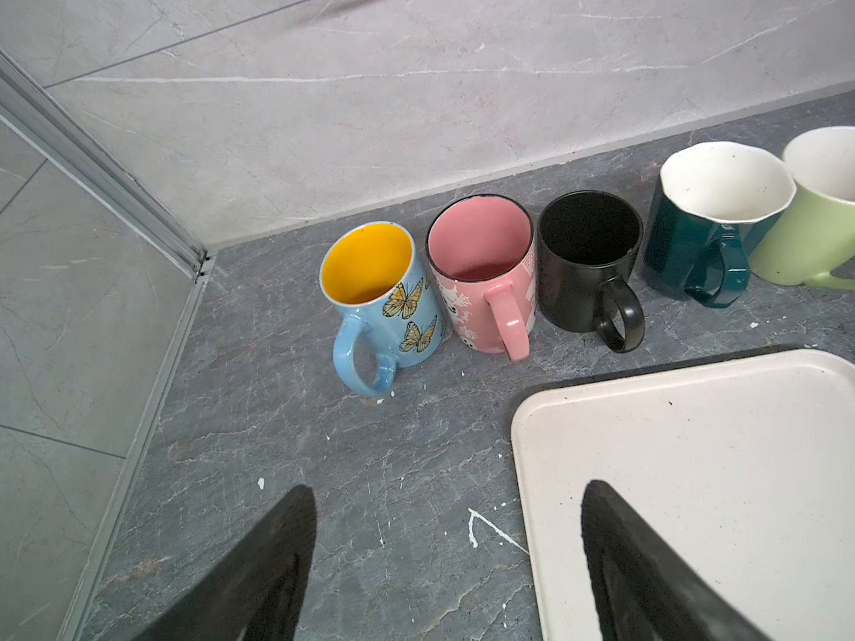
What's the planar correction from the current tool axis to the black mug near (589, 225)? 5.2 in to the right, 0.0 in up
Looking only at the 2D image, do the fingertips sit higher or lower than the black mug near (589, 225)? Lower
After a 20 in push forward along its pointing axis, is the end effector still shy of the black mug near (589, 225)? No
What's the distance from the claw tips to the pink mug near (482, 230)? 10.0 in
